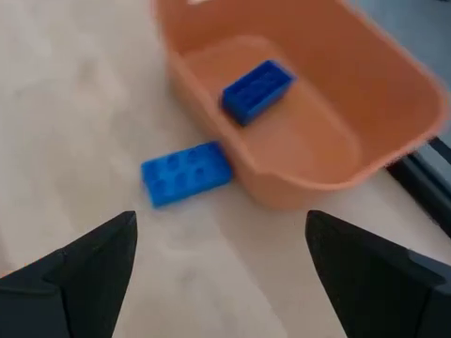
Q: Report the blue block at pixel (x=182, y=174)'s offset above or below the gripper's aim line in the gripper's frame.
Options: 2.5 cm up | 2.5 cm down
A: 2.5 cm down
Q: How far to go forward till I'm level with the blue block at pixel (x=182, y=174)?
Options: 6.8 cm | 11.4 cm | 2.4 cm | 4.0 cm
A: 11.4 cm
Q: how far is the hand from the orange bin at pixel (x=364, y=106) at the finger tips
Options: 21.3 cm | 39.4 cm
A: 21.3 cm
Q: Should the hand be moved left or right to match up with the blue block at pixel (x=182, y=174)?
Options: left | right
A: left
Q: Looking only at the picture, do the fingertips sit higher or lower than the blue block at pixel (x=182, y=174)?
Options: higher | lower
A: lower
